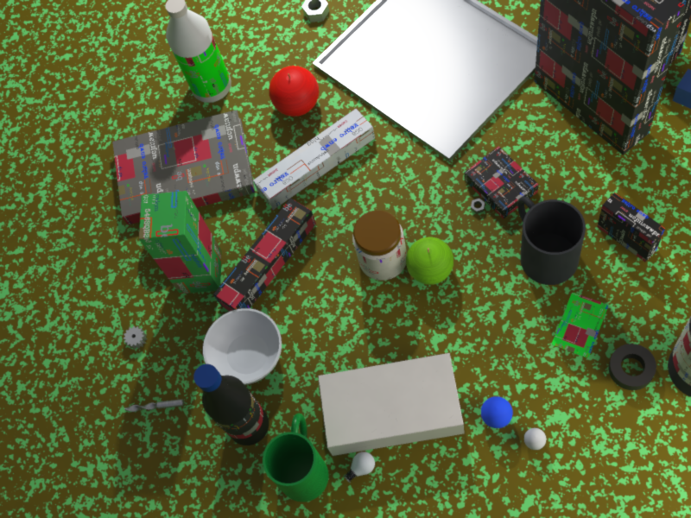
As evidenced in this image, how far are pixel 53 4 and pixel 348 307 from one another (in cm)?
81.7

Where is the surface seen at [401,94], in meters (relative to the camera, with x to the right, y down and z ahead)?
(0.090, -0.267, 1.566)

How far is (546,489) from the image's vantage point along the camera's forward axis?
1283mm

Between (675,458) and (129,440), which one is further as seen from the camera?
(129,440)

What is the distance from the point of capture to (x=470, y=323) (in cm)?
139.3

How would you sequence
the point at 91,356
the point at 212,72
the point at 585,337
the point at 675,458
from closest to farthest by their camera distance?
the point at 675,458
the point at 585,337
the point at 91,356
the point at 212,72

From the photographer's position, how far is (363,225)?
53.91 inches

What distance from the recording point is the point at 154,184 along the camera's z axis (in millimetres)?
1529

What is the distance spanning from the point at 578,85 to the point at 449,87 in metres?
0.216

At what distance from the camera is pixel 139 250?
1.514 metres

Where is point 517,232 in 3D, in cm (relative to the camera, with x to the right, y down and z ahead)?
(25.7, -3.9, 144.2)

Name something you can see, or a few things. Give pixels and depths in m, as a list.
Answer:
- box (607, 61): 1.331 m
- gear (135, 337): 1.436 m
- tray (433, 66): 1.580 m
- book (184, 163): 1.538 m

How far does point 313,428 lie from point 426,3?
74.9 cm

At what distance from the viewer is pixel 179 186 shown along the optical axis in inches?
59.91

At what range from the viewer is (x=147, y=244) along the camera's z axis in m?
1.314

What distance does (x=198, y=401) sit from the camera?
4.589 feet

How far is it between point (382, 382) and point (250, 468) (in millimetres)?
222
